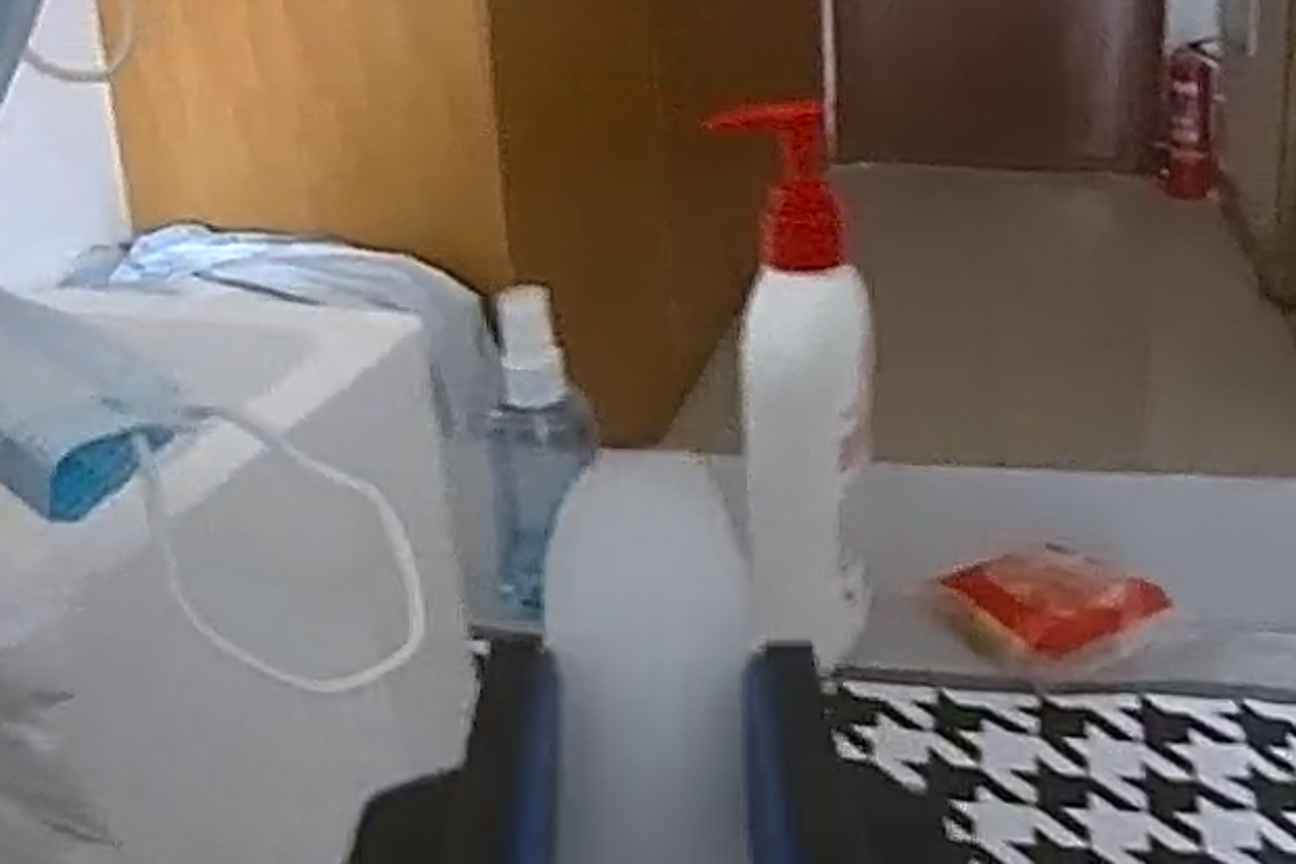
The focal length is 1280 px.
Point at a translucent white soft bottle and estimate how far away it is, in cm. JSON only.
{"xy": [812, 328], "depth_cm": 40.5}
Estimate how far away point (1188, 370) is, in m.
2.442
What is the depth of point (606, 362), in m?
1.992
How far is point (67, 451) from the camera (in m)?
0.199
